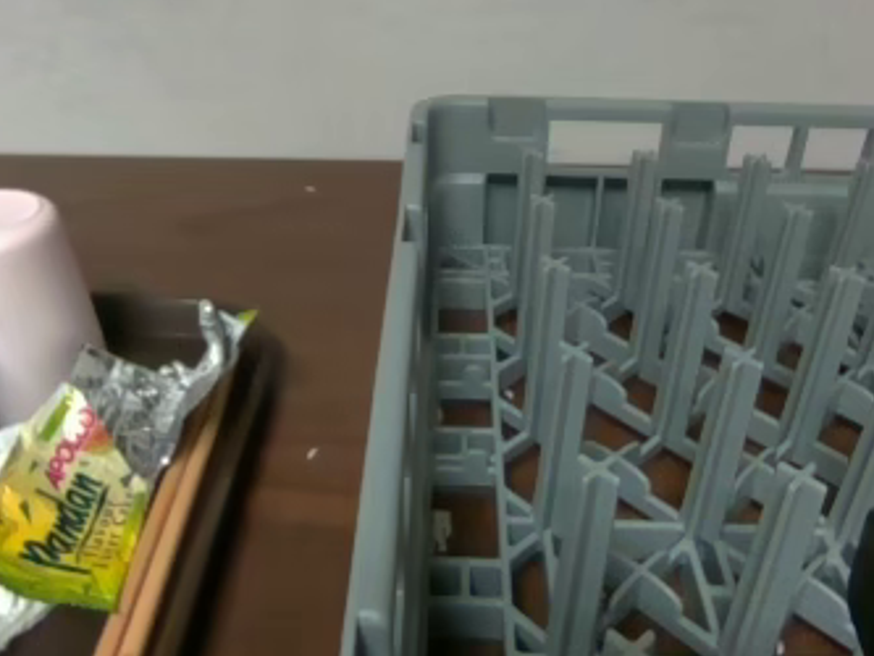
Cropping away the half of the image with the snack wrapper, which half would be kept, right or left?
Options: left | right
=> right
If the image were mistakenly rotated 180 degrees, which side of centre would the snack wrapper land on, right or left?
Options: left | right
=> right
